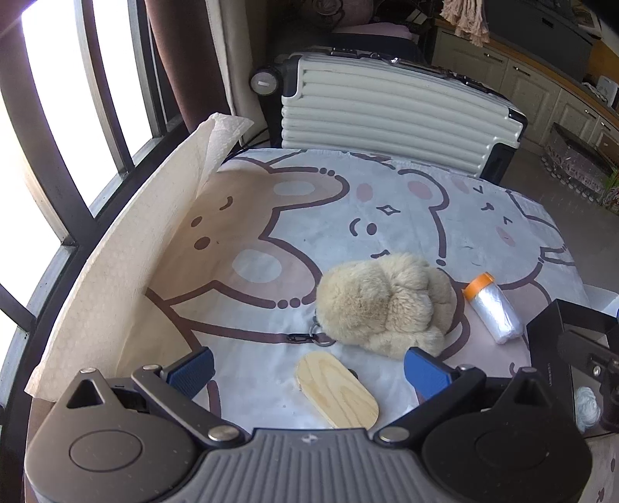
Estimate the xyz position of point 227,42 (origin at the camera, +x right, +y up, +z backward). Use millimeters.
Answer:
(-127, 375, -321)

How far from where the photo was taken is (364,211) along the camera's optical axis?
422 mm

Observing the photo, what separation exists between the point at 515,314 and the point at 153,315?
0.441 meters

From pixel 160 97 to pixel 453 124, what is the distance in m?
0.562

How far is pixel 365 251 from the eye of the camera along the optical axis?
37.5cm

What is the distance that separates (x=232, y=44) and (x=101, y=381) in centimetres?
48.4

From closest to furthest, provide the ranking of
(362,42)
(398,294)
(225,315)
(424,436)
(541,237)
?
(424,436) → (398,294) → (225,315) → (541,237) → (362,42)

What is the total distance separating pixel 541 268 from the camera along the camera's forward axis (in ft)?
1.239

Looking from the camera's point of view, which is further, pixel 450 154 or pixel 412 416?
pixel 450 154

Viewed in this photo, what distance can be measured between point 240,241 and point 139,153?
294 millimetres

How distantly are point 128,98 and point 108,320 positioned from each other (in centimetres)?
41.7

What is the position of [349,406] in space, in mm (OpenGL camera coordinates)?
(37, -112, -241)

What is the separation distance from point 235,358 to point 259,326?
44 mm

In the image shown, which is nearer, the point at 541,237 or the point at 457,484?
the point at 457,484

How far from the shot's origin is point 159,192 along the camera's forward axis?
0.272 meters

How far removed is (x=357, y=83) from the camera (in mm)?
404

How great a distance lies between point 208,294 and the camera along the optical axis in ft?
1.103

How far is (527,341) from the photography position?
0.982 ft

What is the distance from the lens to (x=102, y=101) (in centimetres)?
28.4

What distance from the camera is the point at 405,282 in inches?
10.30

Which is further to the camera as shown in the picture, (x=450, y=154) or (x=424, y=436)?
(x=450, y=154)

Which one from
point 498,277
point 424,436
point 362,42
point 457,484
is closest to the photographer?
point 457,484

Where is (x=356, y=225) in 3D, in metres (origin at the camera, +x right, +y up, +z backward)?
(0.069, 0.081, -0.404)
